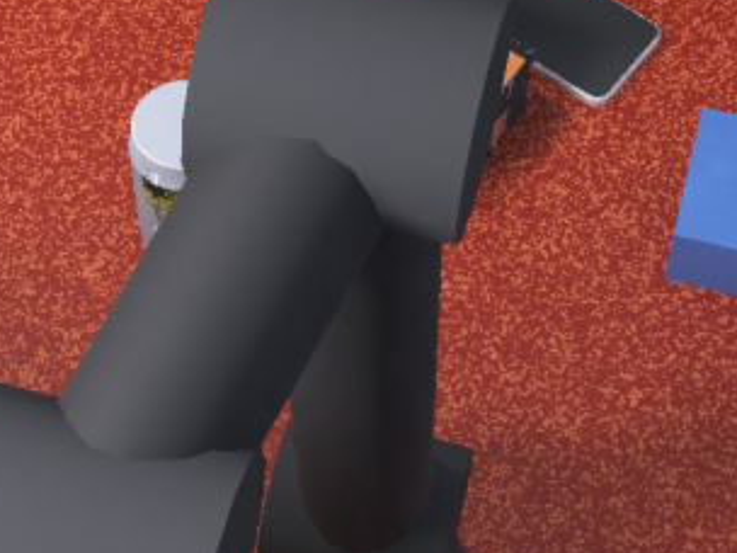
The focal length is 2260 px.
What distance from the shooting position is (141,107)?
1.229 m

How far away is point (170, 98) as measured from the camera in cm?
123.2

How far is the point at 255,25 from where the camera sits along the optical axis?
686 millimetres

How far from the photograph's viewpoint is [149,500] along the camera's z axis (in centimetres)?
66.4

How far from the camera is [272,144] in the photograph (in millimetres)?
689

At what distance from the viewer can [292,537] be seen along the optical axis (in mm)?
1085

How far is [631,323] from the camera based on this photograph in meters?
1.299

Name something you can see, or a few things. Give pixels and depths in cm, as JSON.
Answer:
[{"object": "phone", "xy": [551, 10], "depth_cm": 139.7}]
